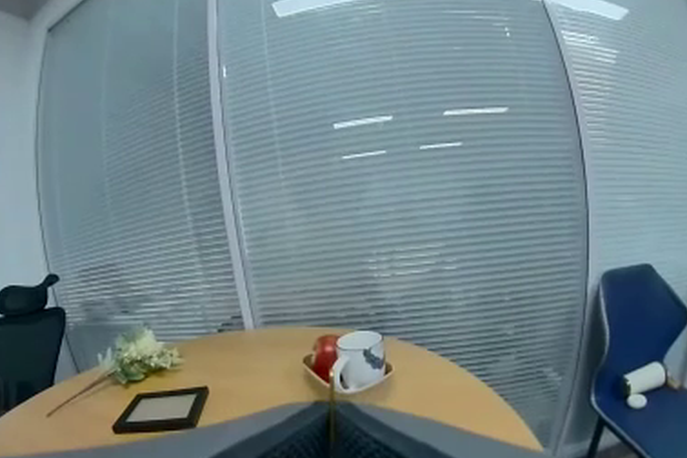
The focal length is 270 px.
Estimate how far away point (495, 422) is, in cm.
31.9
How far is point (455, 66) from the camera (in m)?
0.64
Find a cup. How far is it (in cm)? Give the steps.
Location: (358, 366)
Endpoints: (335, 361), (384, 361)
Apparent span = 384 - 335 = 49 px
Physical span ≈ 7.6 cm
Depth = focal length × physical span / apparent span = 270 × 7.6 / 49 = 41.9 cm
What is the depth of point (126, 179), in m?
0.85
